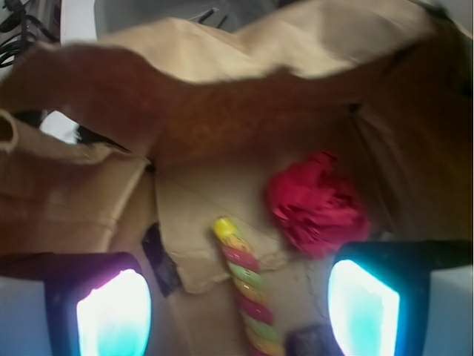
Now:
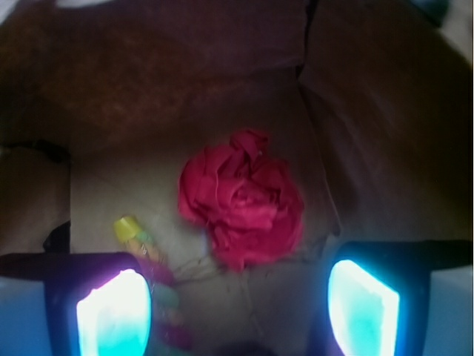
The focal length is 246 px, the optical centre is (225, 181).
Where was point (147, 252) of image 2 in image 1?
[243, 245]
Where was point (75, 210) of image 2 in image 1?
[163, 212]
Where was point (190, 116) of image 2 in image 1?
[258, 136]
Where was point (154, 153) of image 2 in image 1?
[229, 166]
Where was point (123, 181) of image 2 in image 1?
[203, 189]
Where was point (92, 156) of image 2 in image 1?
[176, 168]
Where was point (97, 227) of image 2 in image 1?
[184, 227]
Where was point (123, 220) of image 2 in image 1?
[222, 220]
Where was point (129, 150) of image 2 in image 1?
[207, 163]
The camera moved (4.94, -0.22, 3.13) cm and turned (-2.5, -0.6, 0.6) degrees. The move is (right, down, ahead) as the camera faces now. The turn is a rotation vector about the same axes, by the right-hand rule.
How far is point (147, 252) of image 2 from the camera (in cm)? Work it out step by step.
Match in image 1: (243, 245)
Lens distortion: small
With the camera's turn undone = (243, 245) rotated by (2.5, 0.6, -0.6) degrees = (246, 234)
Parallax in x = 246 - 147 = 99 px
Pixels from centre = 246 - 225 = 21 px
Depth = (focal length * move right - pixels from centre * move ahead) / parallax = (246 * 4.94 - 21 * 3.13) / 99 = (1215.24 - 65.73) / 99 = 1149.51 / 99 = 11.6 cm
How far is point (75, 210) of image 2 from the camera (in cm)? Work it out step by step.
Match in image 1: (163, 212)
Lens distortion: small
With the camera's turn undone = (163, 212) rotated by (2.5, 0.6, -0.6) degrees = (166, 202)
Parallax in x = 166 - 75 = 91 px
Pixels from centre = 166 - 225 = -59 px
Depth = (focal length * move right - pixels from centre * move ahead) / parallax = (246 * 4.94 - (-59) * 3.13) / 91 = (1215.24 - (-184.67)) / 91 = 1399.91 / 91 = 15.4 cm
